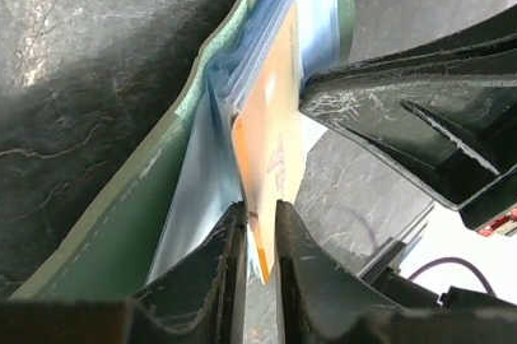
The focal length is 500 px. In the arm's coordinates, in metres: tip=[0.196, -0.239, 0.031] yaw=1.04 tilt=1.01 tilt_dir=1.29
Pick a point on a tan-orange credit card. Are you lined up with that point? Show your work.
Tan-orange credit card: pixel (268, 147)
Going straight down, the gripper lands at: (225, 202)
Error right in the image ≈ 0.017 m
Error up in the image ≈ 0.012 m
Image right, in the arm's axes = (cos(yaw), sin(yaw)) = (cos(1.04), sin(1.04)) = (0.506, 0.862)
Image up, in the arm's axes = (-sin(yaw), cos(yaw)) = (-0.862, 0.506)
Move = error right · image right + error up · image up = 0.017 · (0.506, 0.862) + 0.012 · (-0.862, 0.506) = (-0.002, 0.021) m
Goal = tip + move = (0.196, -0.239) + (-0.002, 0.021) = (0.194, -0.218) m
Distance to move = √((-0.002)² + 0.021²) = 0.021 m
Lined up (within 0.02 m)? 0.021 ≥ 0.02, so no
